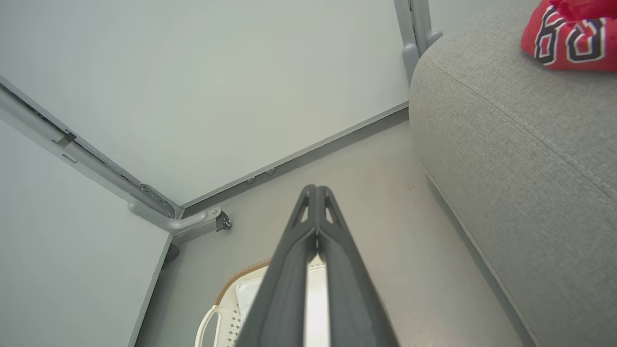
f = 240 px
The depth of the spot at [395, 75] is 64cm.
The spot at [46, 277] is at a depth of 48cm.
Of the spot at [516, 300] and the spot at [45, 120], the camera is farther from the spot at [45, 120].
